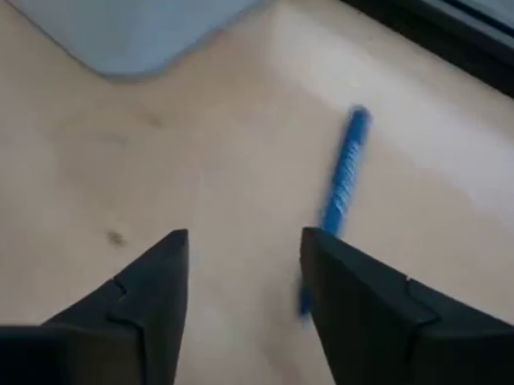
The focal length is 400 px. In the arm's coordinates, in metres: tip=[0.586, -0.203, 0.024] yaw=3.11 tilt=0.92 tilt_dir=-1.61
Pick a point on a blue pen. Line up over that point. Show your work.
Blue pen: pixel (341, 174)
Going straight down, the gripper lands at: (236, 277)
Gap right in the image ≈ 0.043 m
Gap up in the image ≈ 0.041 m
Image right, in the arm's axes = (cos(yaw), sin(yaw)) = (cos(3.11), sin(3.11)) = (-1.000, 0.032)
Image up, in the arm's axes = (-sin(yaw), cos(yaw)) = (-0.032, -1.000)
Move = gap right * image right + gap up * image up = 0.043 * (-1.000, 0.032) + 0.041 * (-0.032, -1.000) = (-0.044, -0.040) m
Target = tip + move = (0.586, -0.203) + (-0.044, -0.040) = (0.542, -0.243) m
Distance to move = sqrt((-0.044)^2 + (-0.040)^2) = 0.059 m
Lined up to begin with (within 0.02 m)? 0.059 >= 0.02, so no
